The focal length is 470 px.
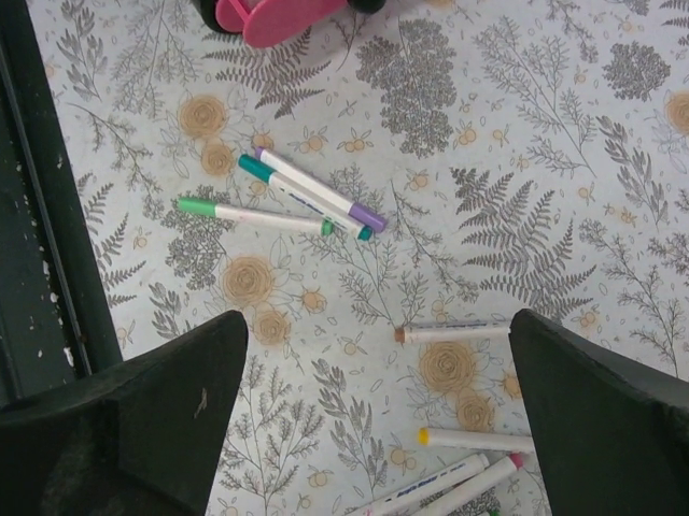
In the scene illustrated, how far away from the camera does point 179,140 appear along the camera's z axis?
402 mm

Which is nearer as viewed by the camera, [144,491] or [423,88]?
[144,491]

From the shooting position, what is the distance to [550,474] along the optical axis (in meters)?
0.112

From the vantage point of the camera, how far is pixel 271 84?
409mm

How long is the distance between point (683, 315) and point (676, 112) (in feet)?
0.599

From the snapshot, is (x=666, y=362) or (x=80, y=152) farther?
(x=80, y=152)

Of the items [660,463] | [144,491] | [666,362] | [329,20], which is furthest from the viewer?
[329,20]

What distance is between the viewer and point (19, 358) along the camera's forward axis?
0.371 m

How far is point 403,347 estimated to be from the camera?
14.38 inches

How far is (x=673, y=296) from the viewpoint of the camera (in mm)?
365

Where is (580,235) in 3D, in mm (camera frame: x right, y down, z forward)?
(199, -19, 376)

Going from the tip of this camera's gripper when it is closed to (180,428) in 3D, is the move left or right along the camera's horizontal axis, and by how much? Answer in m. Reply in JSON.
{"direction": "left", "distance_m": 0.046}

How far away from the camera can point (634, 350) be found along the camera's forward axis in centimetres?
35.8

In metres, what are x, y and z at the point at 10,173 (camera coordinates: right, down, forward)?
(-0.272, -0.069, 0.399)

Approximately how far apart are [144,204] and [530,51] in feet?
1.181

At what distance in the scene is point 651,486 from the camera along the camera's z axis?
0.068m

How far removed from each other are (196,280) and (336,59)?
224 millimetres

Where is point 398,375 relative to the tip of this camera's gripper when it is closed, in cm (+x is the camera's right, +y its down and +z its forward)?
(3.2, 7.2, 21.2)

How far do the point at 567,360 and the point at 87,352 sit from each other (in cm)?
37.4

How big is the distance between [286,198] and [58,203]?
0.186 meters

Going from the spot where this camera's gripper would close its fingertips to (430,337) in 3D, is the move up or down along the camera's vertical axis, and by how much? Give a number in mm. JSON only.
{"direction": "down", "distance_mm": 41}

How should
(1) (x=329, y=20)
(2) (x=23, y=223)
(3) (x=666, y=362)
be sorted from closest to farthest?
(3) (x=666, y=362) < (2) (x=23, y=223) < (1) (x=329, y=20)

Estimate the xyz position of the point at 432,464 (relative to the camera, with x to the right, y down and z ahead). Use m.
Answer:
(0.067, 0.158, 0.348)

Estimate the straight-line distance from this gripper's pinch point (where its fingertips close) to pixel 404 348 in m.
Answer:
0.225

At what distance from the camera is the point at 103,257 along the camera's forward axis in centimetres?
38.5

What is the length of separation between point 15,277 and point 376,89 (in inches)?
12.96
